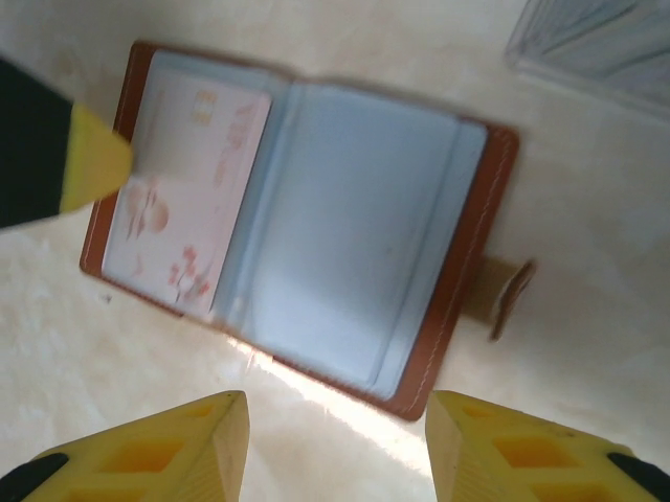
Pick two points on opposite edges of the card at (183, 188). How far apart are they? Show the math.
Actual span ≈ 8.8 cm
Endpoints: (155, 298), (212, 80)
Span in pixels = √((212 − 155)² + (298 − 80)²) = 225 px
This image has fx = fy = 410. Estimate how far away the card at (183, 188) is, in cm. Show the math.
Distance = focal length × actual span / span in pixels = 410 × 8.8 / 225 = 16.0 cm
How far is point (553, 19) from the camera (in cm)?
12.8
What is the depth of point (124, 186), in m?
0.170
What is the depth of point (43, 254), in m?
0.199
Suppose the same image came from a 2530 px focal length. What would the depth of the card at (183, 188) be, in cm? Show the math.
Distance = focal length × actual span / span in pixels = 2530 × 8.8 / 225 = 99.0 cm
